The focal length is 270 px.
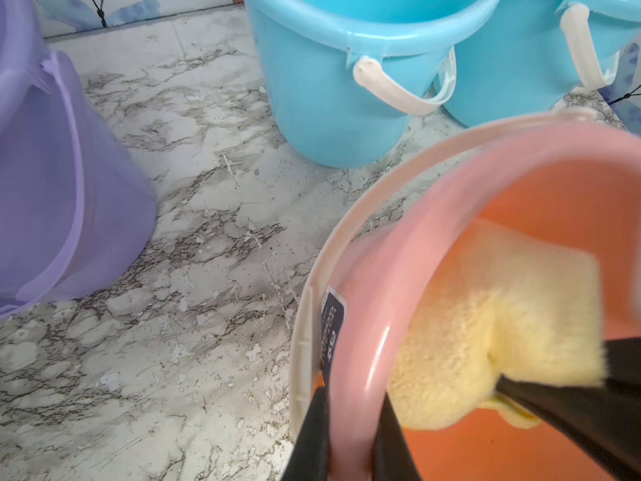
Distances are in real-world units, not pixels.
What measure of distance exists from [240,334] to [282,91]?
0.715ft

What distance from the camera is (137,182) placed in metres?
0.274

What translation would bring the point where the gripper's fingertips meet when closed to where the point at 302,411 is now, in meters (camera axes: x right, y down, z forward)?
(-0.017, 0.023, 0.032)

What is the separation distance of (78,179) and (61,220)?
0.034 metres

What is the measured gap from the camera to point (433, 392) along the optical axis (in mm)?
99

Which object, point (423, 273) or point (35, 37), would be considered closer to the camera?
point (423, 273)

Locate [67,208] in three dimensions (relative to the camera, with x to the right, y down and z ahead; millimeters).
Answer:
(-161, -19, 188)

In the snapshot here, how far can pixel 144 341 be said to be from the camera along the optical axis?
0.272 metres

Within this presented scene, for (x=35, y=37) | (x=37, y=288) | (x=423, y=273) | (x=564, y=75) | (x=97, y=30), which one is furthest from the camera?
(x=97, y=30)

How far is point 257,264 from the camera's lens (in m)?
0.300

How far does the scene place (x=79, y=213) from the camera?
0.178m

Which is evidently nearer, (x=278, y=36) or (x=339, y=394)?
(x=339, y=394)

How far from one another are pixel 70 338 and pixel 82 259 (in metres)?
0.109

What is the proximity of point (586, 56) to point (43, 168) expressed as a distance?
0.400 meters

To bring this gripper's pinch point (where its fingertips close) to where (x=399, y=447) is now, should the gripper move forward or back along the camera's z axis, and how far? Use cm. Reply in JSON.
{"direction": "back", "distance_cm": 3.5}

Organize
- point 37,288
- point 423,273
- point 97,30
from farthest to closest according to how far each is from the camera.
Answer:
point 97,30 > point 37,288 > point 423,273

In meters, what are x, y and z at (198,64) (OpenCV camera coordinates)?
(-0.159, -0.218, 0.378)

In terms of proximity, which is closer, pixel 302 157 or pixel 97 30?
pixel 302 157

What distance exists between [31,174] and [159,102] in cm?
23.3

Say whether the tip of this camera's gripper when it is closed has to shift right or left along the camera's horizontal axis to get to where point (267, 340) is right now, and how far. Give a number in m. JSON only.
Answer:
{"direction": "left", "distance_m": 0.061}

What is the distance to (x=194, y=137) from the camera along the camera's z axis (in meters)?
0.342

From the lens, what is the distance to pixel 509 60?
263 mm

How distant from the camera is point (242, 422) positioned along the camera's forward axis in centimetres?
25.4

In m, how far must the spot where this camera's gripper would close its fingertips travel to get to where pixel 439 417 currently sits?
0.040

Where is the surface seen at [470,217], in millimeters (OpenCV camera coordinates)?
(41, -6, 71)

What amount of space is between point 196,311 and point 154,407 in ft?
0.272

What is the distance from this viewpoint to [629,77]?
409 millimetres
